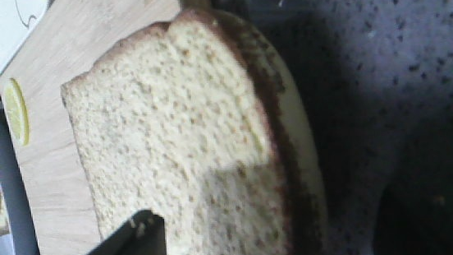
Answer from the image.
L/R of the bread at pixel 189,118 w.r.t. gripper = left
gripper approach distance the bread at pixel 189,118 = 3 centimetres
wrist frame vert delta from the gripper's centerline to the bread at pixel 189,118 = 3 centimetres up
